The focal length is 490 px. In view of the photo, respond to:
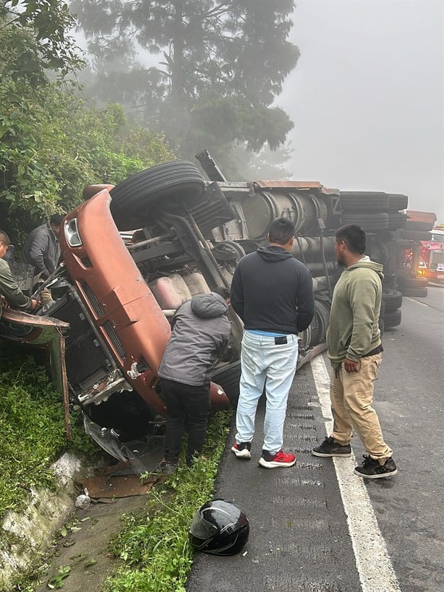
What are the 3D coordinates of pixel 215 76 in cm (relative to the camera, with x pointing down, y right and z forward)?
(-1002, -28, 2212)

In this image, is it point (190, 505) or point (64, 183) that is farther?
point (64, 183)

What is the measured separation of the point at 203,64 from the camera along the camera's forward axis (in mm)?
22453

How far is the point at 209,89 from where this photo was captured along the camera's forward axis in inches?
850

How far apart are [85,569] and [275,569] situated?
3.21 feet

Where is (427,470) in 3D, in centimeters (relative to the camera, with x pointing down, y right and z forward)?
(119, 140, 333)

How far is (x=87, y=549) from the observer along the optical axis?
269cm

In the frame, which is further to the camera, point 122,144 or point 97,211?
point 122,144

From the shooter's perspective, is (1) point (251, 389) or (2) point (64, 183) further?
(2) point (64, 183)

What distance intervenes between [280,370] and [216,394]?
73 centimetres

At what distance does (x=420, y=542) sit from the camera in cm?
251

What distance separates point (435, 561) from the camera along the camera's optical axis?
2354 mm

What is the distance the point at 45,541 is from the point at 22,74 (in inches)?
245

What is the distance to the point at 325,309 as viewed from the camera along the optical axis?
691 centimetres

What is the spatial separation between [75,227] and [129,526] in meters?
2.34

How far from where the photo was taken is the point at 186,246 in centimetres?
485

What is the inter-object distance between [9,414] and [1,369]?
611 millimetres

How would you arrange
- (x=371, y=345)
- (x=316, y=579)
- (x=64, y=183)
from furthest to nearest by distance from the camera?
(x=64, y=183), (x=371, y=345), (x=316, y=579)

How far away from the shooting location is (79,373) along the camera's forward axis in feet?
12.9

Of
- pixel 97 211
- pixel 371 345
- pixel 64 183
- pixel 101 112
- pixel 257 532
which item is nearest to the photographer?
pixel 257 532

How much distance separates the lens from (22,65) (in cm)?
676

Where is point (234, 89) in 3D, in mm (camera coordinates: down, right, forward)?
(-9534, 585, 22453)

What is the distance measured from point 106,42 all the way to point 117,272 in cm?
2274
